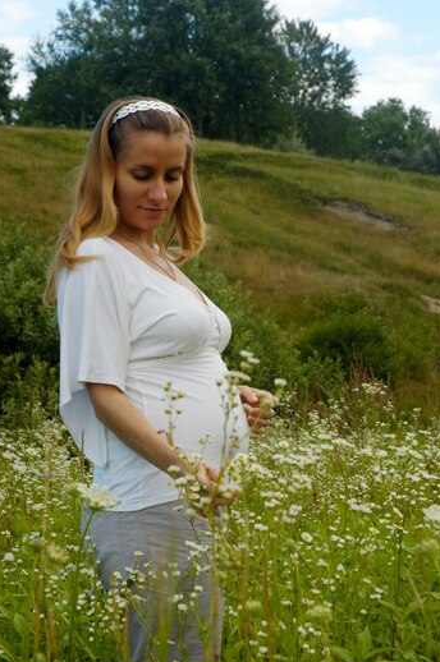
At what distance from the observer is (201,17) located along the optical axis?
2297 inches

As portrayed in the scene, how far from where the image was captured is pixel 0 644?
2.76 metres

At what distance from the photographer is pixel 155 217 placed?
112 inches

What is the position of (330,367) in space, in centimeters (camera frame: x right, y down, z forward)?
(169, 56, 1357)

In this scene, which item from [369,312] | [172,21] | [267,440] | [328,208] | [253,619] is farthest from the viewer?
[172,21]

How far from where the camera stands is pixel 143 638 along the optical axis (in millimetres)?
2449

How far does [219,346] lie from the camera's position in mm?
2984

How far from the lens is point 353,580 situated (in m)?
2.81

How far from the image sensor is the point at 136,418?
248cm

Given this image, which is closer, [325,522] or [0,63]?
[325,522]

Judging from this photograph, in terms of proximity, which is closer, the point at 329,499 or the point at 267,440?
the point at 329,499

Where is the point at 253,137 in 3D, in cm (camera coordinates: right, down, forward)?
(230, -1316, 6065)

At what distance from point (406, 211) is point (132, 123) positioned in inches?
1332

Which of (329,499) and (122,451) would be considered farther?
(329,499)

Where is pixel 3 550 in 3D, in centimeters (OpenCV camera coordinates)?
(-101, 102, 410)

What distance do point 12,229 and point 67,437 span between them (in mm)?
4369

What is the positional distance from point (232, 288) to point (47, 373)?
14.3ft

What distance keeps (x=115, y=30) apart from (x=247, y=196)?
99.9 feet

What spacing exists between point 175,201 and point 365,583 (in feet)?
5.02

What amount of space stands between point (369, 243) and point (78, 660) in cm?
2840

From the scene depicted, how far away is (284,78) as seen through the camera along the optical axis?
59.6 meters

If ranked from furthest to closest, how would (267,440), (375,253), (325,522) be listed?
(375,253), (267,440), (325,522)

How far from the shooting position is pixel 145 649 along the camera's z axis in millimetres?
2470
